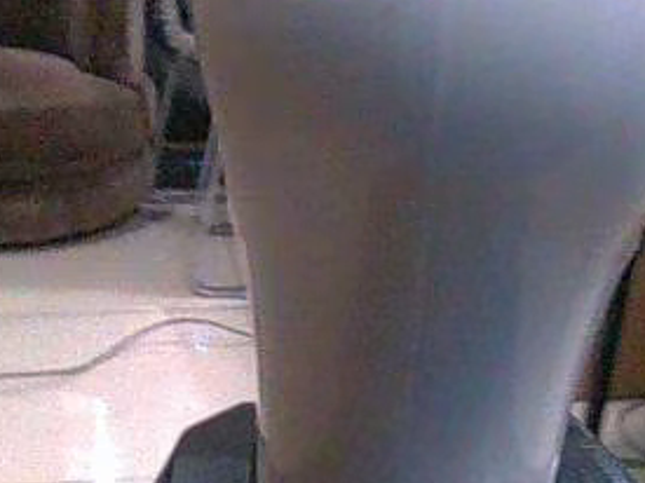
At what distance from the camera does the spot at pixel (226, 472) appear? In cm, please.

I'd estimate 6.9 cm.

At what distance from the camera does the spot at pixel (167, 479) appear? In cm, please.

I'd estimate 7.0 cm.

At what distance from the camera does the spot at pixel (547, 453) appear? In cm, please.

I'd estimate 6.0 cm.

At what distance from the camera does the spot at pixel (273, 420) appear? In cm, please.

I'd estimate 6.3 cm.

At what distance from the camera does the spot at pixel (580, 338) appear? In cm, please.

I'd estimate 5.9 cm.

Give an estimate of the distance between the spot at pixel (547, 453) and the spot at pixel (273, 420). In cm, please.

Best guess: 1.8 cm.

